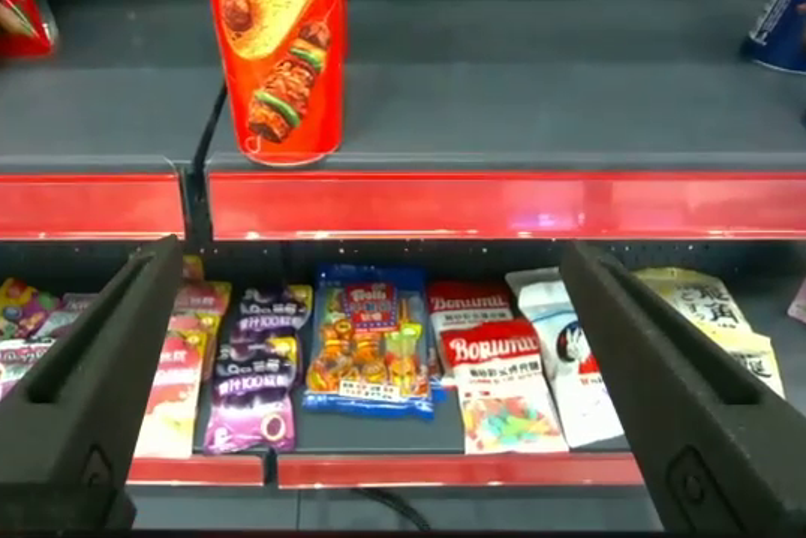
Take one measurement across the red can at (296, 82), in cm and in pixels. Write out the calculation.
Actual size ≈ 6.1 cm
Endpoints: (226, 82), (342, 82)
Size in pixels = 342 − 226 = 116 px
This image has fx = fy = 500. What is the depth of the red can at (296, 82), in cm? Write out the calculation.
Distance = focal length × actual size ÷ size in pixels = 500 × 6.1 ÷ 116 = 26.3 cm
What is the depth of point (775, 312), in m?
0.738
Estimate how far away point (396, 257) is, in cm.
75.0
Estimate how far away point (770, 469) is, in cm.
6.6
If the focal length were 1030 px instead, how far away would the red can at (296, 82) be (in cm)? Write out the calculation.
Distance = focal length × actual size ÷ size in pixels = 1030 × 6.1 ÷ 116 = 54.2 cm
